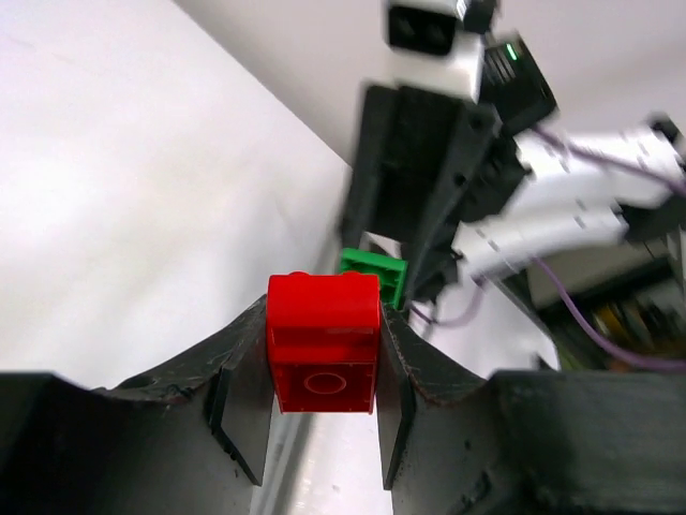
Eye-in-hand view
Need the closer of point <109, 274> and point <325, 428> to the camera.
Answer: point <109, 274>
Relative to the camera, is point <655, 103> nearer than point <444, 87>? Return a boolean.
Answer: false
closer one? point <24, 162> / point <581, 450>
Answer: point <581, 450>
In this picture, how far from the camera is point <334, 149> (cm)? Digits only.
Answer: 81.1
